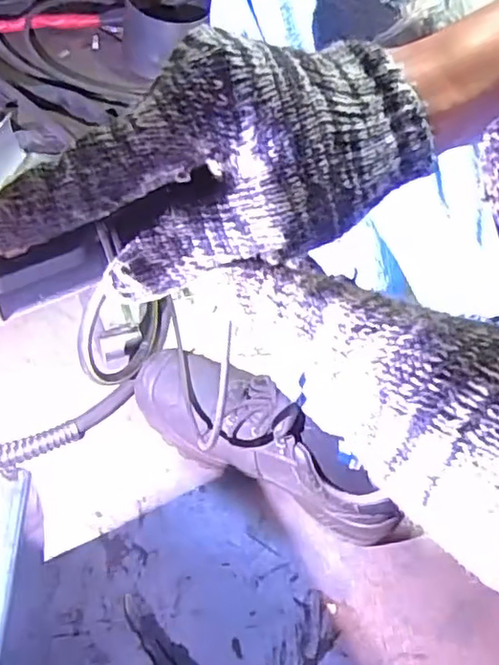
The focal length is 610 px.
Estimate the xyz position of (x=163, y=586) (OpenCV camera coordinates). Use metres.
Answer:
(-0.086, 0.240, 0.588)

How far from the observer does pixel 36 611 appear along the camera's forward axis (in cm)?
55.0

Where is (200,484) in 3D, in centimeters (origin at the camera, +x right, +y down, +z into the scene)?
(-5.7, 15.9, 65.0)

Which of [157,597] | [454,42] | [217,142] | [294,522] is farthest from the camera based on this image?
[294,522]

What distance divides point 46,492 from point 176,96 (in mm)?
500

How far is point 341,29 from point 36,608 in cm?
53.2

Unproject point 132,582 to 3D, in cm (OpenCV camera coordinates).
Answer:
(-11.6, 23.7, 58.6)

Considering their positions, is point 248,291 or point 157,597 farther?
point 157,597

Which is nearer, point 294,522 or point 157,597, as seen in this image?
point 157,597

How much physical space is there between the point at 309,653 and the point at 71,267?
19.57 inches

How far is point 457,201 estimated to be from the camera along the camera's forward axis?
36.3cm

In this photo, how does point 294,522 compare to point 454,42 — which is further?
point 294,522

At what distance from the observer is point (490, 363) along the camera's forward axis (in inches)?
6.71

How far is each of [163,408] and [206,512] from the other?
115mm

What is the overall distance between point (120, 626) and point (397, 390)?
49.0 centimetres

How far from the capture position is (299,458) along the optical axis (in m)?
0.57

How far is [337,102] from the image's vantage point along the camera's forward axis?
9.05 inches

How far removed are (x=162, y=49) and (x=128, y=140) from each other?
0.85 meters

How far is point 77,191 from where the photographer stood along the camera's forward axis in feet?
0.70

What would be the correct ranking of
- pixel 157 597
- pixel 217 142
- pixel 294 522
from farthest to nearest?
1. pixel 294 522
2. pixel 157 597
3. pixel 217 142

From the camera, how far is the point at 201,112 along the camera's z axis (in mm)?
212

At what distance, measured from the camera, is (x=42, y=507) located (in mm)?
596

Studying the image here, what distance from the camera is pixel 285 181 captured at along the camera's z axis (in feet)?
0.73
